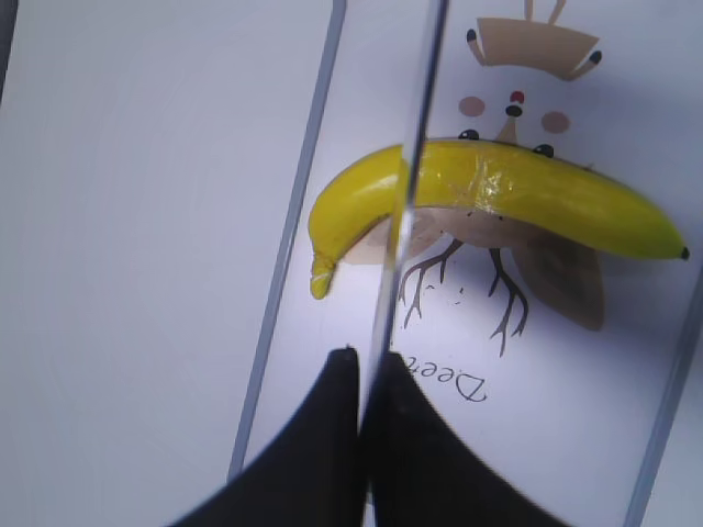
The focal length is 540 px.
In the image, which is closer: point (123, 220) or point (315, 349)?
point (315, 349)

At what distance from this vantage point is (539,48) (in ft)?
0.922

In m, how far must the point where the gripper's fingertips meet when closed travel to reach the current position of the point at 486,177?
0.167

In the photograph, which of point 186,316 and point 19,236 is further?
point 19,236

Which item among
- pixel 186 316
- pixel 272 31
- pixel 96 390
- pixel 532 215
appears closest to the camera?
pixel 532 215

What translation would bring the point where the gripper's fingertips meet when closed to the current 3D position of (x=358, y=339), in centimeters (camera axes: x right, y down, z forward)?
(0.0, 2.2, 19.7)

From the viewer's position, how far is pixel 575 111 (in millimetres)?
279

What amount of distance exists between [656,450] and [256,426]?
0.226 meters

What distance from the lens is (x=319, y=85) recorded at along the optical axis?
31.1 cm

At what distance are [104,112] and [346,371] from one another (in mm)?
316

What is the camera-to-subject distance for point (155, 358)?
1.175 ft

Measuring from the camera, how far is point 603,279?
0.922 ft

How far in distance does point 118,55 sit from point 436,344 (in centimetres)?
26.9

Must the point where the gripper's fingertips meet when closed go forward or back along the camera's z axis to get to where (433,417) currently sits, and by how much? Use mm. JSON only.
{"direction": "back", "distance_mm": 31}

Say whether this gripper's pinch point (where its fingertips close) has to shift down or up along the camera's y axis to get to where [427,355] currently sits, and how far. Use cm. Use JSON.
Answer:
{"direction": "down", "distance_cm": 2.9}

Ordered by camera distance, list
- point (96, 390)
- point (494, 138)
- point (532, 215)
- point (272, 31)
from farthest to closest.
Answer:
1. point (96, 390)
2. point (272, 31)
3. point (494, 138)
4. point (532, 215)

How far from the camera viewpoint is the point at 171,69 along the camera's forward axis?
338 mm

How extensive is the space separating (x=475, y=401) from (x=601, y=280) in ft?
0.309

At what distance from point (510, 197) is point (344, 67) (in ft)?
0.399

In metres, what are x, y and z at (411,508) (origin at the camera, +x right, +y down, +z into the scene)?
(0.007, 0.031, 0.064)

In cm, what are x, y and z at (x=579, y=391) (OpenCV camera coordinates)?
(11.9, 7.6, 28.8)

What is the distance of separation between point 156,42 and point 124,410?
0.242m

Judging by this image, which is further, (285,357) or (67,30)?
(67,30)

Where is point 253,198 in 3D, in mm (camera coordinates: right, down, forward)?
(-62, -30, 331)

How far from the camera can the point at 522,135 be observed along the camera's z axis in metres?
0.286

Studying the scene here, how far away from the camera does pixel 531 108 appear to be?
0.930 ft

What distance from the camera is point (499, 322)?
29.6 centimetres
